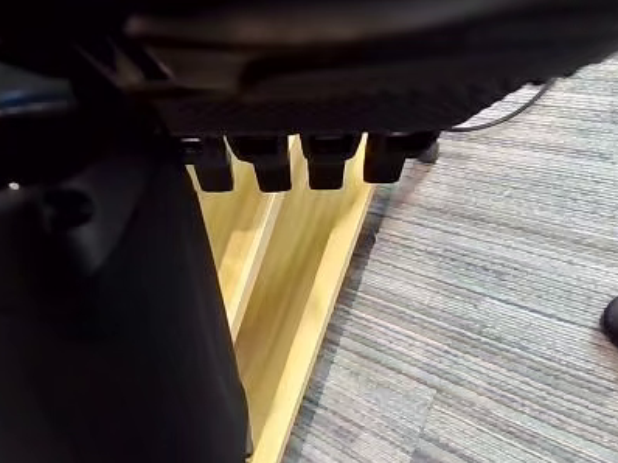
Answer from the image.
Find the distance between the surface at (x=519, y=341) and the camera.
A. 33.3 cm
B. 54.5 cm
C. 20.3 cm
B
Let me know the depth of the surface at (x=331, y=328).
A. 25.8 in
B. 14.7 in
A
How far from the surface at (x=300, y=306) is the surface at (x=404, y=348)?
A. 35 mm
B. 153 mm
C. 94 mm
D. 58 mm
B
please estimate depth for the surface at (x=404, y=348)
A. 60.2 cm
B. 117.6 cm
A
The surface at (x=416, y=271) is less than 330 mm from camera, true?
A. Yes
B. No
B
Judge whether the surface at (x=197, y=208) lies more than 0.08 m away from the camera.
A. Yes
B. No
B
